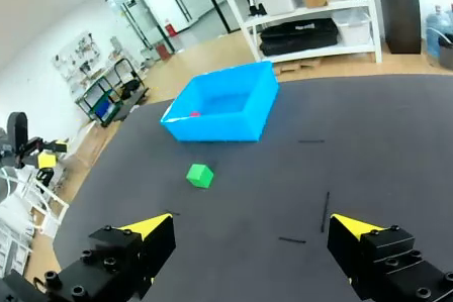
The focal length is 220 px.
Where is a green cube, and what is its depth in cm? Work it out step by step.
Location: (199, 176)
Endpoints: (188, 168), (211, 182)
Size in the image = sqrt((211 - 188)^2 + (182 - 168)^2) = 27 px
Actual size ≈ 4.7 cm
Distance from the camera = focal length * actual size / size in the image = 220 * 4.7 / 27 = 38.3 cm
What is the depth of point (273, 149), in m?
0.37
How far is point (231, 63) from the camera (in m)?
2.45
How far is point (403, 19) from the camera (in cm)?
124.5
